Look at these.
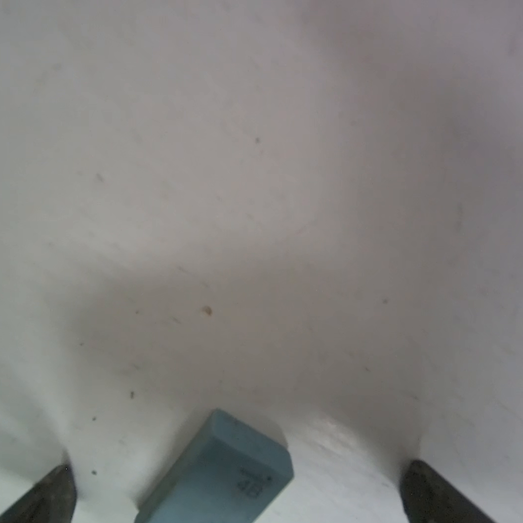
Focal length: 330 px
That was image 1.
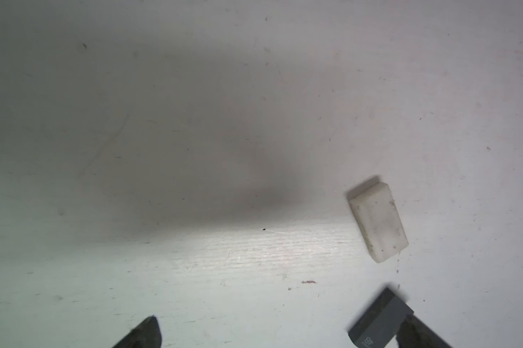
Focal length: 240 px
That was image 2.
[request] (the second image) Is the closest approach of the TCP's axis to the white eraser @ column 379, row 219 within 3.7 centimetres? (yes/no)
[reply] no
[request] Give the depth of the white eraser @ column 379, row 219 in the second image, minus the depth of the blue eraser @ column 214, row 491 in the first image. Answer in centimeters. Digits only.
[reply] 6.6
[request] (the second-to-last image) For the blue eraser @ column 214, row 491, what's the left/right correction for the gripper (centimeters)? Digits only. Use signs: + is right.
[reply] -0.7
